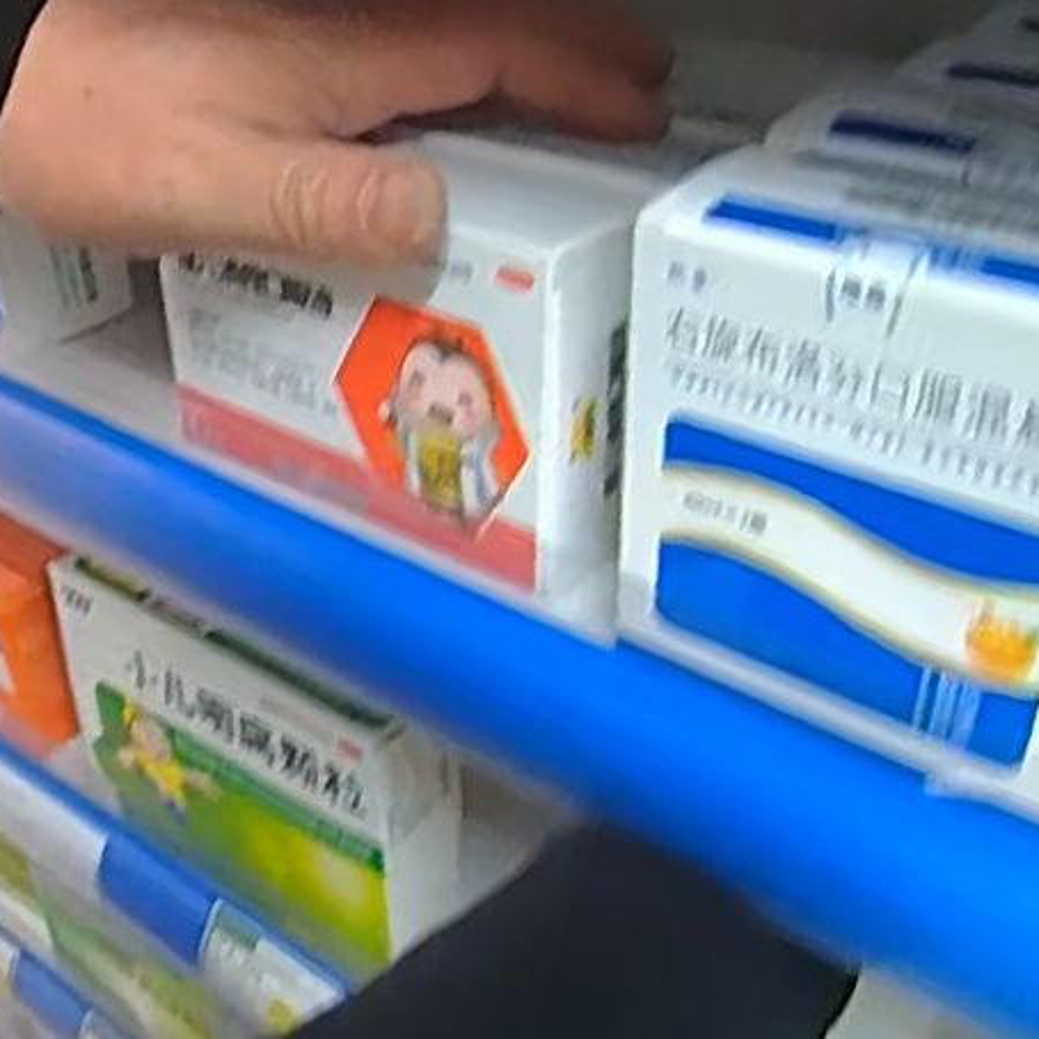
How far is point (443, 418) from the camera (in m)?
0.280
